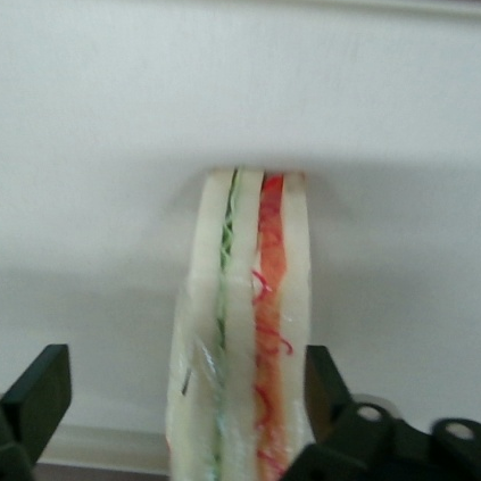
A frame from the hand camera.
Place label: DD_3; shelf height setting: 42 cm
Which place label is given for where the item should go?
The place label given is DD_3.
Depth estimate for the spot @ (27, 164), please. (Unit: centimeters) Answer in a sentence.
As far as I can tell, the spot @ (27, 164) is 22.2 centimetres from the camera.
Left or right: where is the spot @ (27, 164) relative to the jaws? Tell me briefly.
The spot @ (27, 164) lies to the gripper's left.
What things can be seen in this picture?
Wrapped sandwich, black gripper jaws, whitish surface
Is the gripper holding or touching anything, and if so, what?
Possibly touching a wrapped sandwich
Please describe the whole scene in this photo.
A sandwich in clear wrap stands against a plain whitish surface, with green and red-orange layers showing between slices of white bread. Two dark gripper jaws reach in from the lower left and lower right. The picture is slightly blurry.
distance gripper fingertips→the sandwich @ (243, 321), in centimeters? Answer in a sentence.
The distance from the fingertips to the sandwich @ (243, 321) is 2.4 centimetres.
